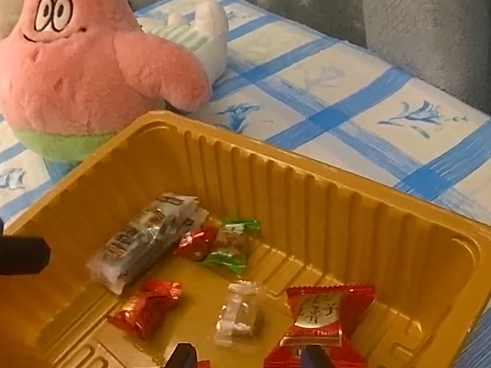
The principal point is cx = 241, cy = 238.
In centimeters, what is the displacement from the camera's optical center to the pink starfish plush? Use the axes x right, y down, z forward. (-13.4, -13.4, 34.0)
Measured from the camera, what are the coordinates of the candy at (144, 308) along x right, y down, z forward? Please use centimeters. (-6.3, 4.1, 28.5)
